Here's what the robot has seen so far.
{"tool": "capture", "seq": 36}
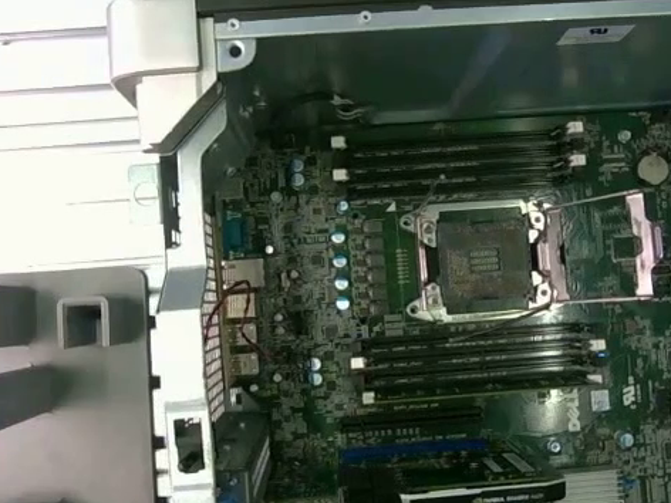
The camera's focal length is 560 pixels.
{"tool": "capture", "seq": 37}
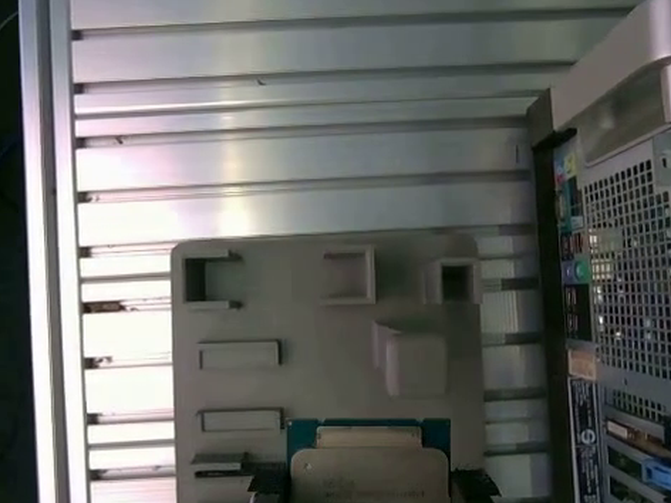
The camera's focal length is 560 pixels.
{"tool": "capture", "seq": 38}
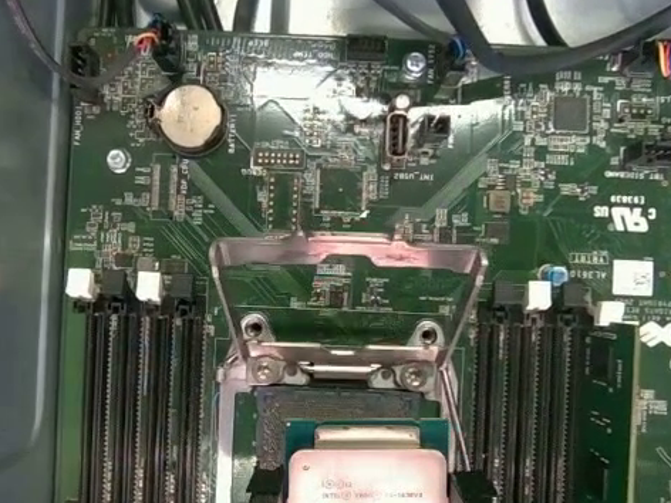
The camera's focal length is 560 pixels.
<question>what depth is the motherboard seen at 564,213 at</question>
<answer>185 millimetres</answer>
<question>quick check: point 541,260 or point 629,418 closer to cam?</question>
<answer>point 629,418</answer>
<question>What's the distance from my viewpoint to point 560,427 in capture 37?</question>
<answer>384 millimetres</answer>
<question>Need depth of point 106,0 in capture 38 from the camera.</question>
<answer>202 millimetres</answer>
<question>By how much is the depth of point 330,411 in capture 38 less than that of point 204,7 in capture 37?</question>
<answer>242 millimetres</answer>
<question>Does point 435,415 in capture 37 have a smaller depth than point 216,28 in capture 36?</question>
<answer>no</answer>
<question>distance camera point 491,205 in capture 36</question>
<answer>360 millimetres</answer>
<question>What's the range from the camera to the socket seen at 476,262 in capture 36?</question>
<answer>357 millimetres</answer>
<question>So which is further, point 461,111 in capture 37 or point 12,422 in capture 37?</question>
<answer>point 12,422 in capture 37</answer>
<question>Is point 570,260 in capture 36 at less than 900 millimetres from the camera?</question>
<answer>yes</answer>
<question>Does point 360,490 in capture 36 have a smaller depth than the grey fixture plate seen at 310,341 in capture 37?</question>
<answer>yes</answer>
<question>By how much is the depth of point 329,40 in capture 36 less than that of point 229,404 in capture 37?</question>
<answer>164 millimetres</answer>
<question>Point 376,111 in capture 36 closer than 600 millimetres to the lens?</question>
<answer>yes</answer>
